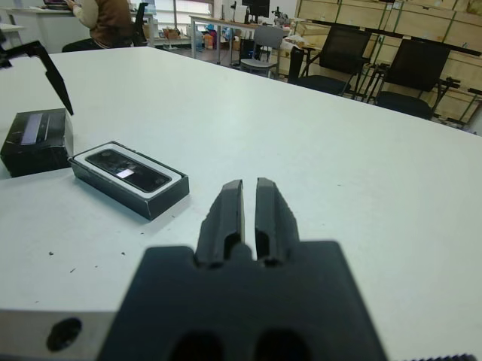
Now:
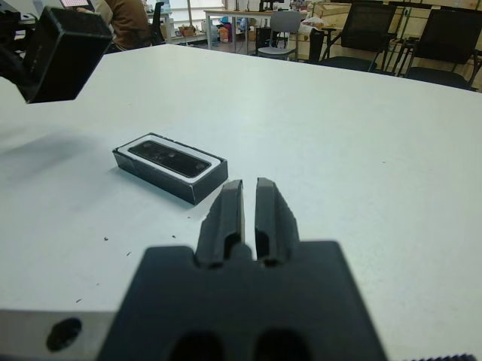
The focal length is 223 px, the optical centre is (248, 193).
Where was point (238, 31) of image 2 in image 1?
[223, 40]
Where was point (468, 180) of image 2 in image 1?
[411, 207]
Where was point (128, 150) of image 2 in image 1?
[85, 158]
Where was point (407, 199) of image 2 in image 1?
[354, 223]
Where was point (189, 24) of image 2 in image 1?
[174, 27]
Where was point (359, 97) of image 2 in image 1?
[326, 119]
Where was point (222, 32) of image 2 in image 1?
[207, 39]
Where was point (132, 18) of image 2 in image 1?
[115, 15]
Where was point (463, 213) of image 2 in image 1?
[403, 238]
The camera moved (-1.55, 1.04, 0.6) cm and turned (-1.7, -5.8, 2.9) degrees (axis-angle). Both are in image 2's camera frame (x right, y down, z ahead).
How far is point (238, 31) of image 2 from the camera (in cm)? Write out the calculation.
Same point in image 1: (223, 40)
Lens distortion: small
With the camera's turn undone = (223, 40) rotated by (1.7, 5.8, -2.9) degrees = (237, 32)
Shift in x = 237 − 238 = -1 px, too small to triangulate
Depth ≈ 343.8 cm
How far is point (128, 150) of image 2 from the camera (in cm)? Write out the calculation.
Same point in image 1: (85, 158)
Lens distortion: small
With the camera's turn undone = (85, 158) rotated by (1.7, 5.8, -2.9) degrees = (115, 161)
Shift in x = 115 − 128 = -13 px
Pixels from centre = 115 − 248 = -133 px
Depth = (focal length × move right − pixels from centre × move ahead) ÷ shift = (223 × (-1.55) − (-133) × 0.6) ÷ (-13) = (-345.65 − (-79.8)) ÷ (-13) = -265.85 ÷ (-13) = 20.5 cm
